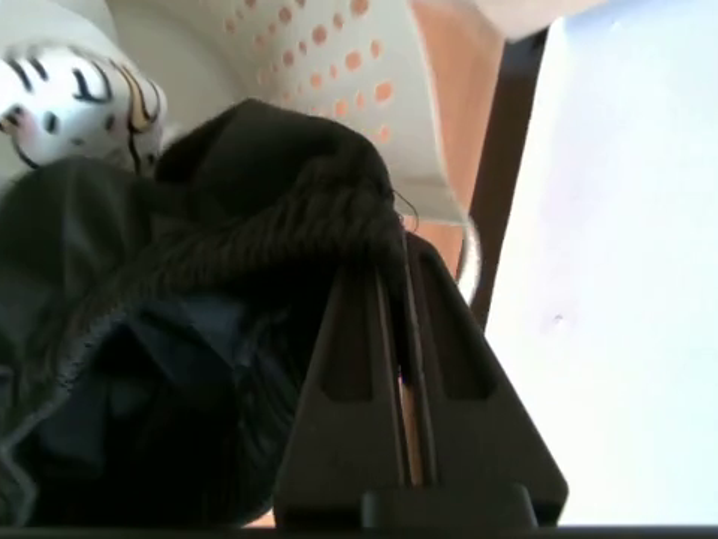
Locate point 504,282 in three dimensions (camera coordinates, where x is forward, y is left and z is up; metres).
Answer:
(0.731, -0.218, -0.019)

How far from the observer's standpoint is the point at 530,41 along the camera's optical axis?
2.549ft

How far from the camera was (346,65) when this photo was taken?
0.418 m

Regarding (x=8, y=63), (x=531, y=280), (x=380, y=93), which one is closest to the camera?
(x=8, y=63)

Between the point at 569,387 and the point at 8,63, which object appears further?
the point at 569,387

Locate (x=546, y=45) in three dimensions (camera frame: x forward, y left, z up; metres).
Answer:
(0.747, -0.288, 0.343)

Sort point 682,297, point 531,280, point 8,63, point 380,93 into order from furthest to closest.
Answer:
point 531,280
point 682,297
point 380,93
point 8,63

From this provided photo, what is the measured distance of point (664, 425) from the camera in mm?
502

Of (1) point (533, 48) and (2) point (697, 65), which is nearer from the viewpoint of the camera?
(2) point (697, 65)

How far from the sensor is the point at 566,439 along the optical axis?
59.2 centimetres

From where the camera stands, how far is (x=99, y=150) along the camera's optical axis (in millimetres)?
321

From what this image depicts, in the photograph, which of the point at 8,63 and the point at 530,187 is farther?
the point at 530,187

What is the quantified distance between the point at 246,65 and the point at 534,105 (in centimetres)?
45.9

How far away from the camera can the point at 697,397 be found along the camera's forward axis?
0.484m

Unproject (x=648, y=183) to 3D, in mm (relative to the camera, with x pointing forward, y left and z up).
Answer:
(576, -341, 101)

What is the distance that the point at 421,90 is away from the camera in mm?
368

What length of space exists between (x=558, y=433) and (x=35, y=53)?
2.075ft

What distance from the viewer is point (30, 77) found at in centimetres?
25.5

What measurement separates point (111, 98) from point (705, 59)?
0.611m

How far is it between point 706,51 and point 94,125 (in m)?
0.627

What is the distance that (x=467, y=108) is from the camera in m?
0.789

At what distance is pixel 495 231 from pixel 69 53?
620mm

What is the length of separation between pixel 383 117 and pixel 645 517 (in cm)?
48.0
